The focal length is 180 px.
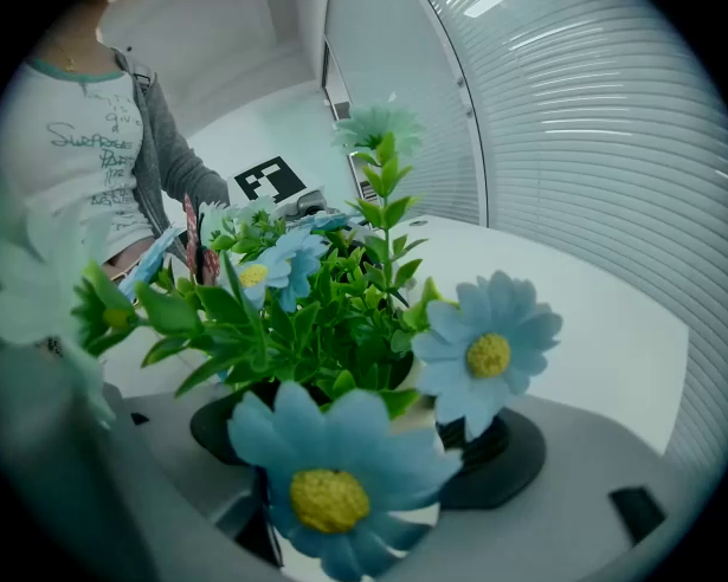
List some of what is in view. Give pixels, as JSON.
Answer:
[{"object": "blooms", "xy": [326, 463]}]

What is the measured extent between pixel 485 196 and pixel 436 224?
0.182 meters

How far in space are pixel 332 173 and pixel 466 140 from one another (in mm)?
2087

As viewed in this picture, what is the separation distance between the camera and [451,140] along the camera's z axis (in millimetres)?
474

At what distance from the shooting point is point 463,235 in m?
0.417

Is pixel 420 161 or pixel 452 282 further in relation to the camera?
pixel 420 161

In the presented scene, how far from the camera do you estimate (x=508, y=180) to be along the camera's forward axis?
37.4 centimetres

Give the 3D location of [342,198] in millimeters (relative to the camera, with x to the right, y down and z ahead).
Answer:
(-286, -1254, 2246)

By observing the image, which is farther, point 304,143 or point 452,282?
point 304,143

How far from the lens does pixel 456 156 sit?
497 mm

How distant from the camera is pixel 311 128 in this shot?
1726 mm

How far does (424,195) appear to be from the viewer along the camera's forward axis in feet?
2.645

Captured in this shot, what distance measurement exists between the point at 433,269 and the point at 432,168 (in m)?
0.606

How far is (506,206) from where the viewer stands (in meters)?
0.425

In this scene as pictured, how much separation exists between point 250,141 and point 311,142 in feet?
2.664

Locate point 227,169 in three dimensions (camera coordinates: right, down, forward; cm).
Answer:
(-178.8, -160.0, 174.1)

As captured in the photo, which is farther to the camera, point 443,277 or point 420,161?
point 420,161

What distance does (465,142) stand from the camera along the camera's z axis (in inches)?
16.84
